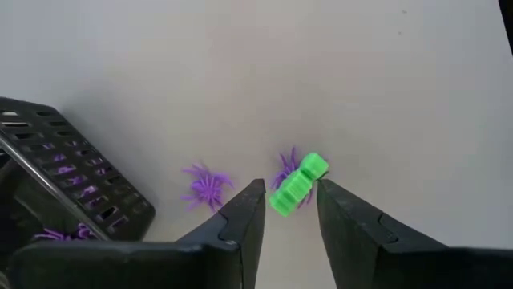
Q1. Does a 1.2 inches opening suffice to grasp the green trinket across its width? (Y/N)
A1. Y.

